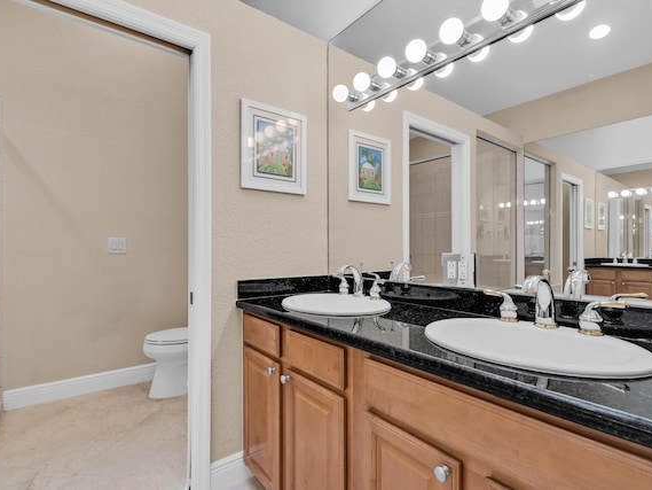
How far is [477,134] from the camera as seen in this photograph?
1.43 meters

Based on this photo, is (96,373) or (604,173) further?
(96,373)

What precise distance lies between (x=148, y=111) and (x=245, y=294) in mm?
2023

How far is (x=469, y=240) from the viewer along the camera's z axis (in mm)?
1468

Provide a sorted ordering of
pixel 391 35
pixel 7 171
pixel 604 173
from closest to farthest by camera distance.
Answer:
pixel 604 173 → pixel 391 35 → pixel 7 171

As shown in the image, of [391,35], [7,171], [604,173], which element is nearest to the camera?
[604,173]

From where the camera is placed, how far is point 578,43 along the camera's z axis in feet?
3.73

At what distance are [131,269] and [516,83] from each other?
2738 millimetres

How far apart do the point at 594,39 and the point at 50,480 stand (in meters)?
2.76

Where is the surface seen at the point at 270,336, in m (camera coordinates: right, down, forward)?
(-0.22, 0.37, 1.41)

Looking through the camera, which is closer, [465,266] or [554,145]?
[554,145]

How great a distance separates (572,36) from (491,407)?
117cm

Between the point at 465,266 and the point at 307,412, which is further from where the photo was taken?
the point at 465,266

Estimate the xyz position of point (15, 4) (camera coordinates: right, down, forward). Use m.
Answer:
(-2.03, -1.57, 2.27)

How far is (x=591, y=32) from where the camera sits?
1106mm

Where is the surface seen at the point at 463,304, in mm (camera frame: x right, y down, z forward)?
(525, 228, 1369)

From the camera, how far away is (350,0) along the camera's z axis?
1912mm

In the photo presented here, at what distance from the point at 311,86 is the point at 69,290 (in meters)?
2.17

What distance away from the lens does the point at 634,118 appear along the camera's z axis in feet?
3.44

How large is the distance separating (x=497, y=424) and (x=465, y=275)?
0.83 meters

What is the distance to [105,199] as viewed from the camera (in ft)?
8.64

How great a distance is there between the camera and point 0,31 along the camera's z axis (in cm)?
224

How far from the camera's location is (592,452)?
1.85 ft
